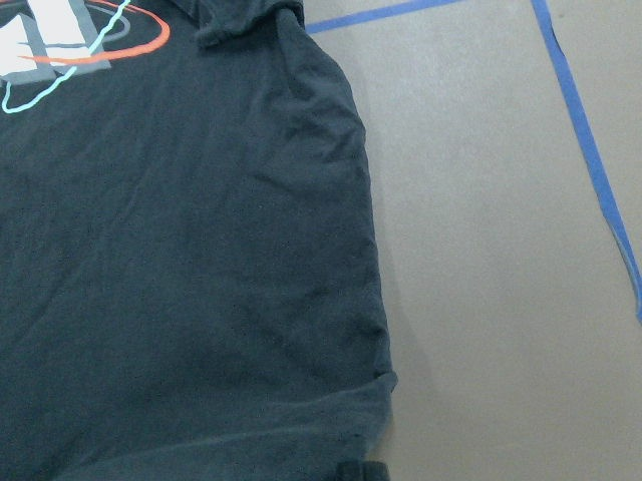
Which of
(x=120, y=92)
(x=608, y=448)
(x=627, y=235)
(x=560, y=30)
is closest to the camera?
(x=608, y=448)

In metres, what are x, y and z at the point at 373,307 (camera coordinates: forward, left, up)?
(0.293, -0.032, -0.043)

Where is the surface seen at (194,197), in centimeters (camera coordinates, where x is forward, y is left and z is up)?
(33.8, 9.3, 3.0)

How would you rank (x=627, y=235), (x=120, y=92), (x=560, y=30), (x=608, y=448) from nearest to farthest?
(x=608, y=448) → (x=627, y=235) → (x=560, y=30) → (x=120, y=92)

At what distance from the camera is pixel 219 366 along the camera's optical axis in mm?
300

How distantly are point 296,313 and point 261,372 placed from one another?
4.3 cm

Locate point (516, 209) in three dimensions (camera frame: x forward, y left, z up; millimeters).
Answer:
(302, -126, 19)

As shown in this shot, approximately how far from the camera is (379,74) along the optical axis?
0.351 meters

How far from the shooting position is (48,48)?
1.338ft

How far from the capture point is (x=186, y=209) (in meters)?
0.335

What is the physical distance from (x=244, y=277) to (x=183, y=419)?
0.098 meters

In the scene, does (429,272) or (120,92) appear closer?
(429,272)

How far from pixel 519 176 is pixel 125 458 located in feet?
1.021

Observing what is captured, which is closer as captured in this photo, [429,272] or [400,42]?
[429,272]

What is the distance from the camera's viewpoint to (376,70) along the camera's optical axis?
0.352 metres

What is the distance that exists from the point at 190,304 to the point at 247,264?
0.154ft

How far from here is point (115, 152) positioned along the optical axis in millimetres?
358

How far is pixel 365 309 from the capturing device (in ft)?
0.965

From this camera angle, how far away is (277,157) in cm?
33.8

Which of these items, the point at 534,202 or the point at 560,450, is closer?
the point at 560,450

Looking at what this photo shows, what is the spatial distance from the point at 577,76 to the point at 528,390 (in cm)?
21.6

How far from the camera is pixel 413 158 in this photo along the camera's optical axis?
325mm

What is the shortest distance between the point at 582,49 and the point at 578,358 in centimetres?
21.5
